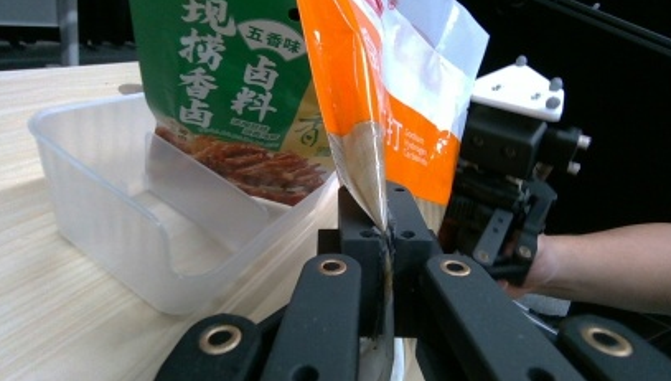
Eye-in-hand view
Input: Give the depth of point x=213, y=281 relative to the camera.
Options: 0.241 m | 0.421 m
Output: 0.241 m
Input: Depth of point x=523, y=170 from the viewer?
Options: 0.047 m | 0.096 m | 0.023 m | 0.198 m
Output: 0.198 m
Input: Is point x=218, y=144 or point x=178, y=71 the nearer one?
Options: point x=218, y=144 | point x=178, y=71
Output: point x=178, y=71
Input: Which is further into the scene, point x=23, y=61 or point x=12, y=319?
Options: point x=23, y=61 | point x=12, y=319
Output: point x=23, y=61
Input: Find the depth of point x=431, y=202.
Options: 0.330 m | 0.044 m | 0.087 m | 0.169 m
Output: 0.169 m
